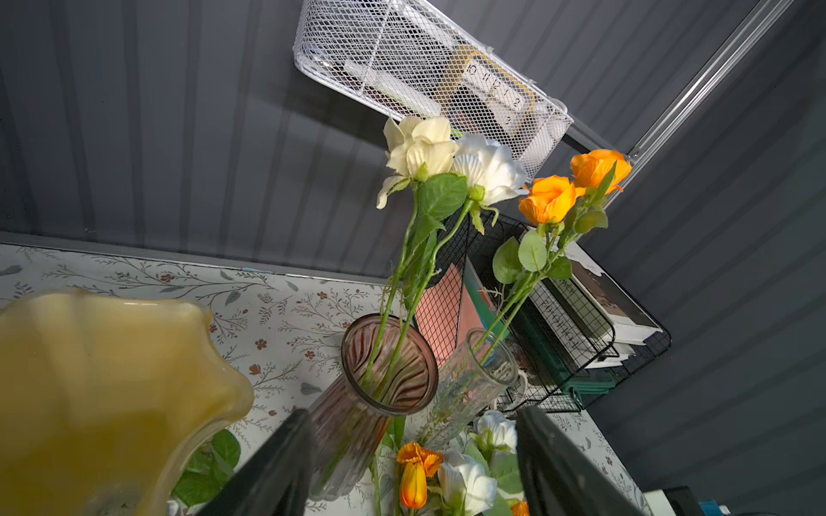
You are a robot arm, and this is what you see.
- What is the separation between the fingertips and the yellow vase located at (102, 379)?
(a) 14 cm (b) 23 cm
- b
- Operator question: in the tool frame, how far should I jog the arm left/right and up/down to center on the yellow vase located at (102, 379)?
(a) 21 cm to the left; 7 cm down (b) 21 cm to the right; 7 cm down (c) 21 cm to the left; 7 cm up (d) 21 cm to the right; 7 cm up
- a
